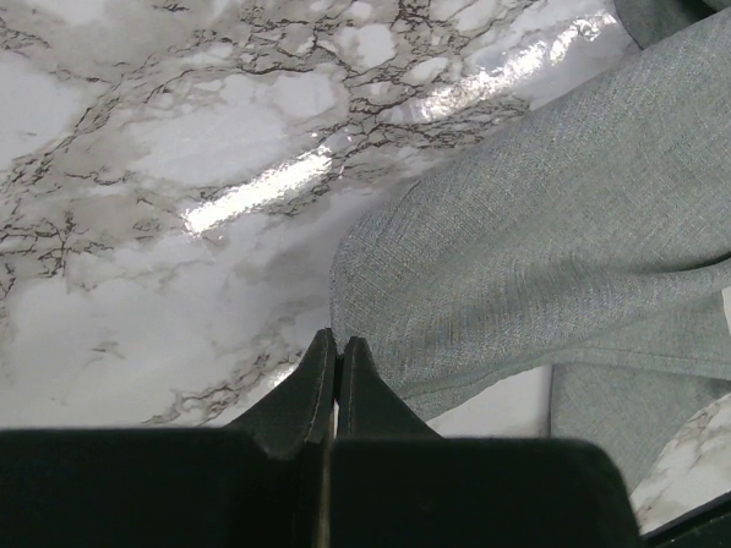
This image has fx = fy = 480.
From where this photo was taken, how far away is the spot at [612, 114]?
Around 20.3 cm.
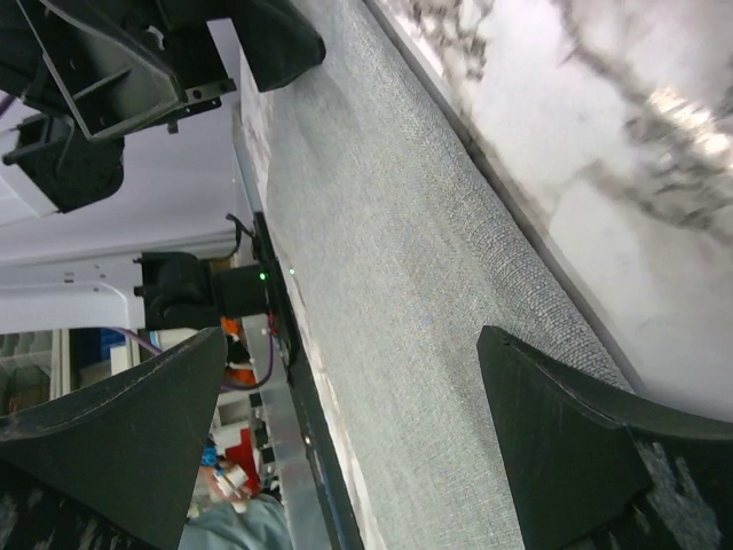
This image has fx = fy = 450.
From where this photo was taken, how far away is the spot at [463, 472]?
Around 18.1 cm.
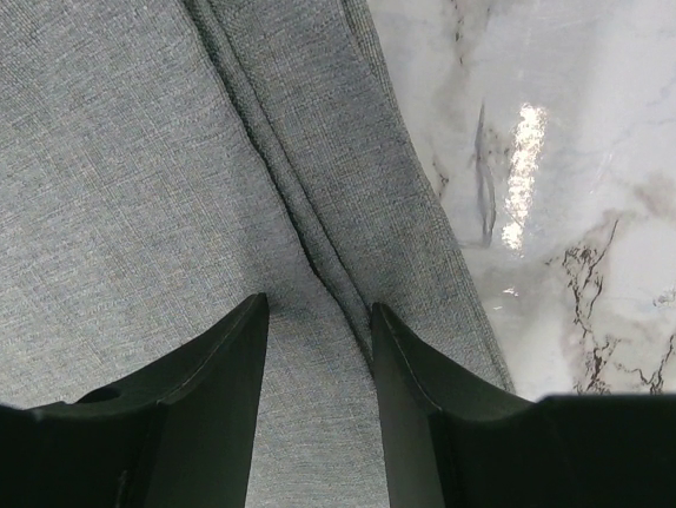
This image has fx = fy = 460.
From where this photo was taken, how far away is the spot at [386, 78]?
Around 12.4 cm.
